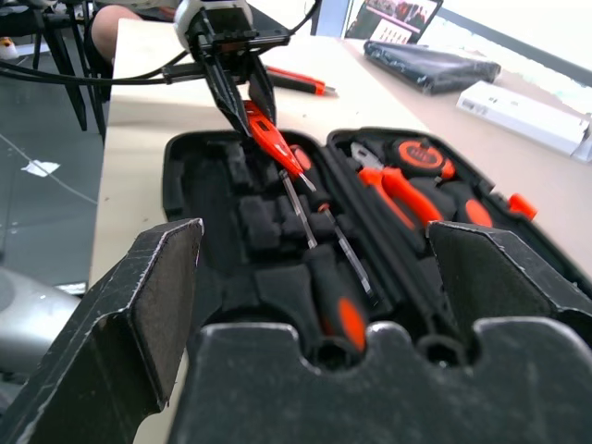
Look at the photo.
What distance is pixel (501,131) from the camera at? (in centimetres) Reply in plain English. Seen from the camera, pixel (501,131) lies at a depth of 52.4 centimetres.
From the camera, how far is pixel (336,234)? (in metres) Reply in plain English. The depth of pixel (336,234) is 0.272 metres.
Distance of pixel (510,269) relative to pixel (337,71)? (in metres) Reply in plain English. The real-world distance between pixel (337,71) and pixel (510,269) is approximately 0.602 metres.
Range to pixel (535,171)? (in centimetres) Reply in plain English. In camera coordinates, pixel (535,171) has a depth of 44.8 centimetres.
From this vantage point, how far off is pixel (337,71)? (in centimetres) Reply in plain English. The camera sees pixel (337,71) at a depth of 60.8 centimetres.
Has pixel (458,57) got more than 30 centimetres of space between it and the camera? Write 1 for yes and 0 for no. 1
